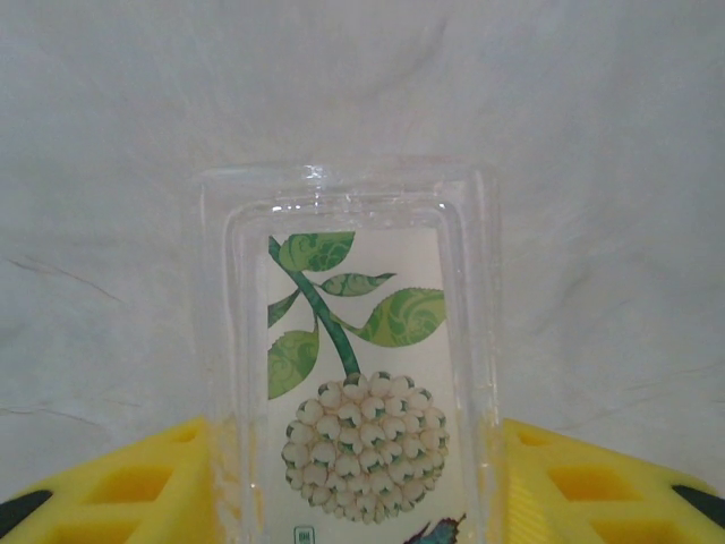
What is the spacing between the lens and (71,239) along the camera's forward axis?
196 mm

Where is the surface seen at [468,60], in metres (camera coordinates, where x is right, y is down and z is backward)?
(0.055, -0.104, -0.217)

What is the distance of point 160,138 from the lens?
0.20 meters

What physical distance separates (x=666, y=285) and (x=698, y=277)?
17mm

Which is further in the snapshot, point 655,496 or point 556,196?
point 556,196

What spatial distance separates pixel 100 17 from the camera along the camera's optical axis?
0.682ft

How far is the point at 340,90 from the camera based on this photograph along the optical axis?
0.21 meters

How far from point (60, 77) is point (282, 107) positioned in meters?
0.10

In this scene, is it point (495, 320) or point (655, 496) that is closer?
point (655, 496)

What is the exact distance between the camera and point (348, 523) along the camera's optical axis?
7.7 cm

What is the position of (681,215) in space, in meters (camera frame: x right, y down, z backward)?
(0.159, -0.028, -0.214)

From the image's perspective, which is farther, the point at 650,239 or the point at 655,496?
the point at 650,239

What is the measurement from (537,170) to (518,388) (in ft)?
0.34

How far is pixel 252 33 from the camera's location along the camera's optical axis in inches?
8.33

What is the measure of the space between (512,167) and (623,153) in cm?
5.7

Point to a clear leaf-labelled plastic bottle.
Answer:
(357, 375)

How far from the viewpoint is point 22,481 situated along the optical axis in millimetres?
184

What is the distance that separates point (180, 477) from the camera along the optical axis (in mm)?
68
